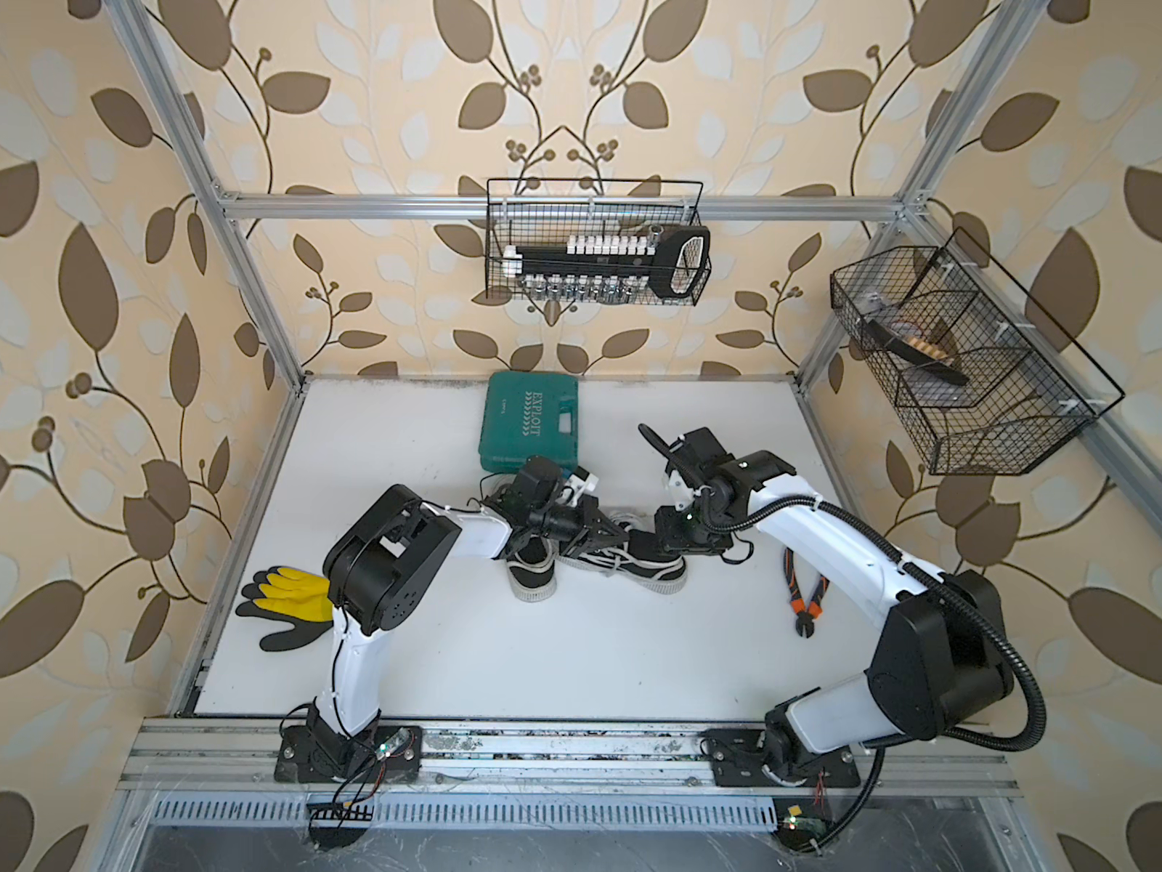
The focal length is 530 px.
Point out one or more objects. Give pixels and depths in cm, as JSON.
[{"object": "black brush in basket", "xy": [908, 340], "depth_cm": 76.6}, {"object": "green plastic tool case", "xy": [529, 416], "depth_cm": 109.2}]
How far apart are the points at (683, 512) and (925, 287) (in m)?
0.554
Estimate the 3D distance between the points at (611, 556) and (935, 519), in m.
0.547
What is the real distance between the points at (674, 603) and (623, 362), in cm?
56.0
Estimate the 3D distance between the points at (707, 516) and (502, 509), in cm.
28.5
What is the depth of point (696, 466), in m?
0.681
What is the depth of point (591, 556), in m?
0.900
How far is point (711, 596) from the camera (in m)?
0.906
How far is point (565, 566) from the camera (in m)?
0.933
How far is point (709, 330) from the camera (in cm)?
116.7
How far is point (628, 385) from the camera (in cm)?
122.4
